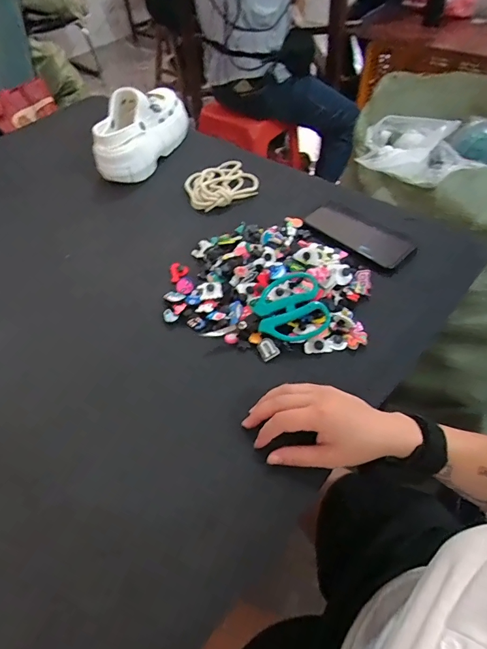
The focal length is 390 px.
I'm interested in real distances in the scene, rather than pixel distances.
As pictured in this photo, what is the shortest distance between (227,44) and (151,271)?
0.896 m

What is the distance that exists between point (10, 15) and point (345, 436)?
1.504 metres

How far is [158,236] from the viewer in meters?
0.828

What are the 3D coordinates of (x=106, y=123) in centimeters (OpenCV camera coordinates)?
(-24.7, -36.1, 70.4)

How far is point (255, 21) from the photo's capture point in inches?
48.45

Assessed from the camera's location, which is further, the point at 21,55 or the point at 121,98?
the point at 21,55

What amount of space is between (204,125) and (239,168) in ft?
3.013

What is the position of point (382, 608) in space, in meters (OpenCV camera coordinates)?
(0.164, 0.334, 0.461)

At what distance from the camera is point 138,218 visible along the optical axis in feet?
2.625

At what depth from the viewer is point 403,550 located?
0.565 m

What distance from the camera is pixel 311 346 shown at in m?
0.475

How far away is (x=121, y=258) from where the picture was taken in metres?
0.827

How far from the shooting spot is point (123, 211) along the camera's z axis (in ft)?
2.593

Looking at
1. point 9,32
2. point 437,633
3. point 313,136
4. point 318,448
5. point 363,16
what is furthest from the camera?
point 363,16

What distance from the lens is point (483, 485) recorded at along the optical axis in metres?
0.390

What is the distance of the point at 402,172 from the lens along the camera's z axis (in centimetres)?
79.2

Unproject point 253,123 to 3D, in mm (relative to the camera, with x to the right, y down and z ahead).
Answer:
(38, -748, 1458)

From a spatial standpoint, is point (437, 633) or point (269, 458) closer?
point (437, 633)

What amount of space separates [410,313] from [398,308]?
25mm

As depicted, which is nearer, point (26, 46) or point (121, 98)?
point (121, 98)

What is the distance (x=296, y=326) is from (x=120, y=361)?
240 millimetres

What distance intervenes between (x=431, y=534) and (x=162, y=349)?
45.7 cm

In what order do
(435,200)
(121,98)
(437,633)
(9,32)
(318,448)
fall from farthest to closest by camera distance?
(9,32)
(121,98)
(435,200)
(318,448)
(437,633)
